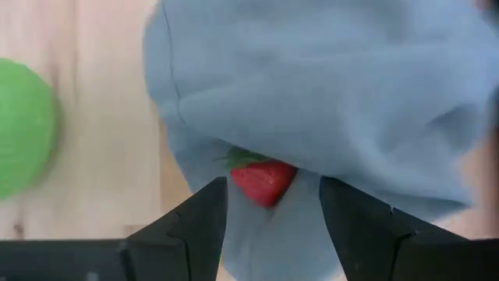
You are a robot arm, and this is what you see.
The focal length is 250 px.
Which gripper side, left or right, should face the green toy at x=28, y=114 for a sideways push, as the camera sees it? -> left
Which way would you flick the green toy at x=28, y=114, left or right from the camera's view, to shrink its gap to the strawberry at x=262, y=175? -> right
